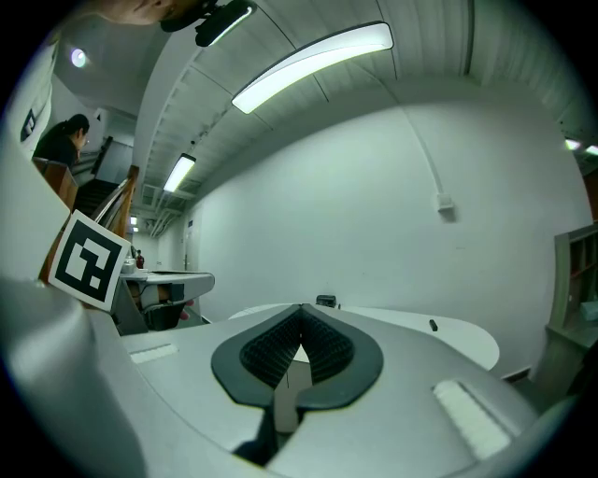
<question>Find the distance between the point at (x=178, y=287) and the camera. Measure in cm.</question>
<answer>Roughly 12.0 centimetres from the viewpoint.</answer>
<question>whats closer to the camera the point at (x=347, y=147) or the point at (x=385, y=227)</question>
<answer>The point at (x=385, y=227), I think.</answer>
<question>Please give distance of the point at (x=382, y=246) from the point at (x=347, y=147). Measure in cm.</question>
<answer>77.0 centimetres or so.</answer>
<question>what depth is the point at (x=305, y=229) at
Measure in cm.</question>
<answer>Estimated at 107.2 centimetres.</answer>
<question>Which of the point at (x=251, y=260) and the point at (x=362, y=306) is at the greater distance from the camera?</question>
<answer>Probably the point at (x=251, y=260).</answer>
<question>Tell me the distance between the point at (x=251, y=260) and the point at (x=385, y=227). Measure in cm.</question>
<answer>approx 120.6 centimetres</answer>
